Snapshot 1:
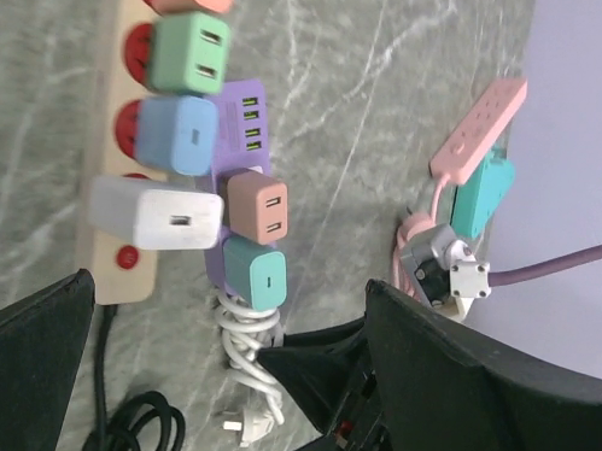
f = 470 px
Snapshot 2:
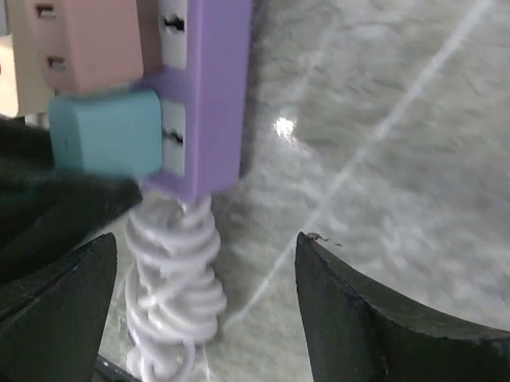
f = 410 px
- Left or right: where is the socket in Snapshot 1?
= right
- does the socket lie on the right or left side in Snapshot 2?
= left
